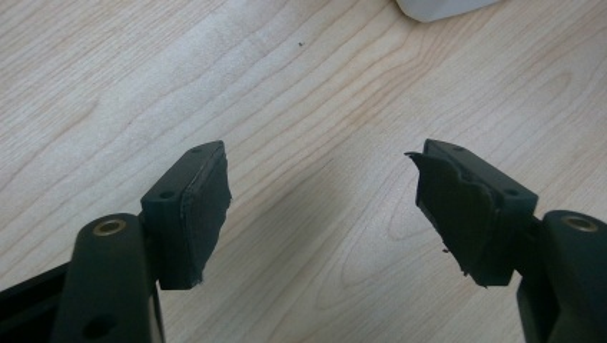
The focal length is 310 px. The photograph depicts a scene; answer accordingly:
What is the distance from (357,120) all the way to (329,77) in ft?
0.079

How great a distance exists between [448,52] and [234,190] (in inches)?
4.94

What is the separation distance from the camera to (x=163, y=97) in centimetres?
13.9

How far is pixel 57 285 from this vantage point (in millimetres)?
64

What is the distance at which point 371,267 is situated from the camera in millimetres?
143

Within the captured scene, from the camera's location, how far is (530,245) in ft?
0.227

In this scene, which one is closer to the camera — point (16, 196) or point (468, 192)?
point (468, 192)

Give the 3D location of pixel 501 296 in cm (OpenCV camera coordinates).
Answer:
(9.6, 6.0, 14.9)

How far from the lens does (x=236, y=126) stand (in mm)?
142

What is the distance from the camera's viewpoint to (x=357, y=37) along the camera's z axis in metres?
0.150

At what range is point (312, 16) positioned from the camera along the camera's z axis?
5.86 inches

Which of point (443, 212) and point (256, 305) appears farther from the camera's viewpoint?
point (256, 305)

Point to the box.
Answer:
(445,7)

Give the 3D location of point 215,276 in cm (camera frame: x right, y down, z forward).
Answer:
(-3.9, 4.6, 13.6)

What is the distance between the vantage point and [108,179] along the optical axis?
135 millimetres

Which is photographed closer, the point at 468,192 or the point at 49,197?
the point at 468,192

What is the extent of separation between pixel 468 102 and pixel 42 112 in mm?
197
